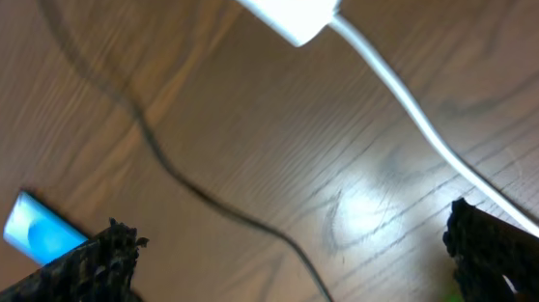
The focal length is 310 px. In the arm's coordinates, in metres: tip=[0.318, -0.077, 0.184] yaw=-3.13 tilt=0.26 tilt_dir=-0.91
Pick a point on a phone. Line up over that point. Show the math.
Phone: pixel (40, 233)
Where the gripper would land: (314, 119)
Error right in the picture ≈ -0.311 m
Error up in the picture ≈ -0.148 m
Picture right, in the arm's axes = (cos(yaw), sin(yaw)) = (cos(-3.13), sin(-3.13)) = (-1.000, -0.012)
Picture up, in the arm's axes = (-sin(yaw), cos(yaw)) = (0.012, -1.000)
Move = error right × picture right + error up × picture up = -0.311 × (-1.000, -0.012) + (-0.148) × (0.012, -1.000) = (0.309, 0.152) m
Target = tip + move = (0.318, -0.077) + (0.309, 0.152) = (0.627, 0.075) m
Length of the move = √(0.309² + 0.152²) = 0.344 m
Lined up to begin with (within 0.02 m)? 0.344 ≥ 0.02, so no
